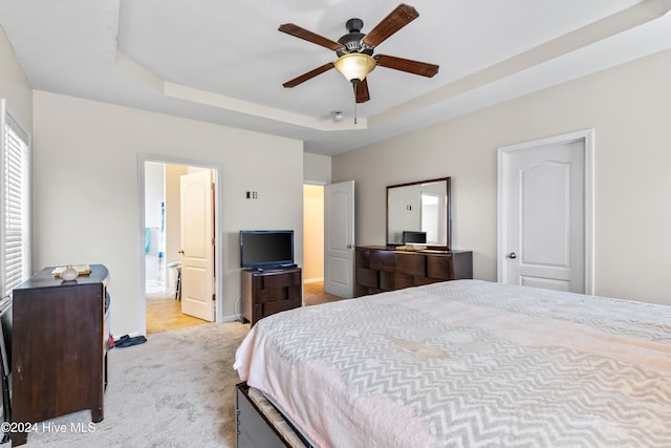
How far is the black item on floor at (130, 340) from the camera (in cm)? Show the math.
Endpoints: (113, 345), (146, 338)
Real span ≈ 35.4 cm
Apparent span = √((146 - 113)² + (345 - 338)²) = 34 px
Focal length ≈ 320 px
Depth = focal length × real span / apparent span = 320 × 35.4 / 34 = 333.2 cm
